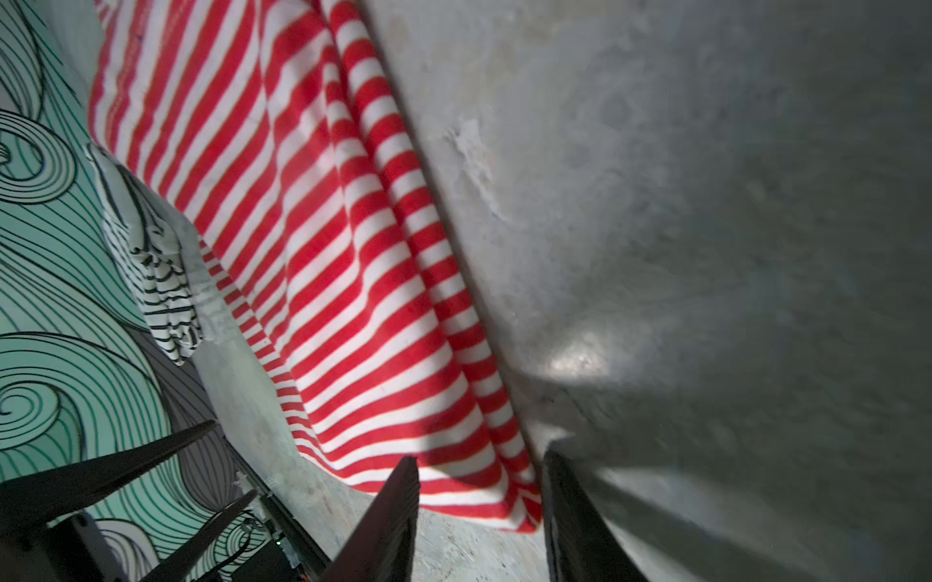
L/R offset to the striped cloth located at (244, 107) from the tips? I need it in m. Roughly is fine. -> left: 0.08 metres
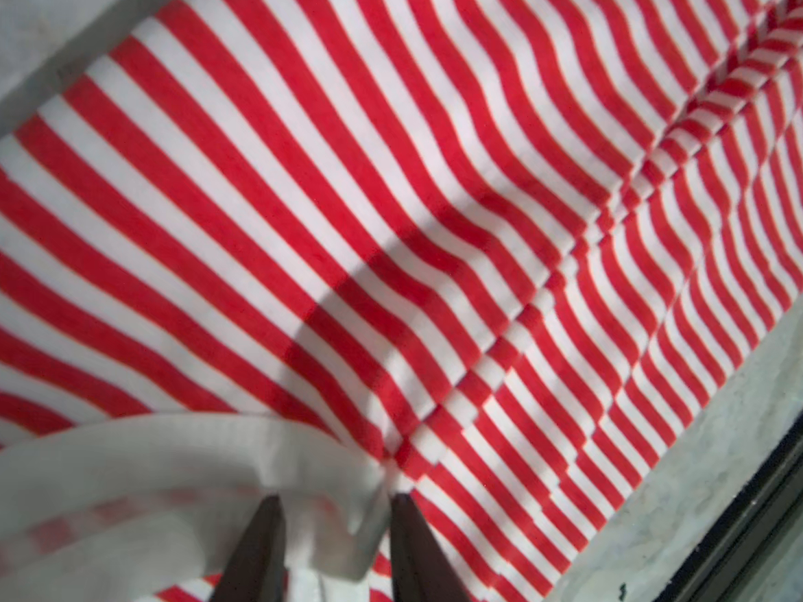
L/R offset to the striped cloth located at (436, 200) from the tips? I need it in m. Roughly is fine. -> right: 0.02 metres
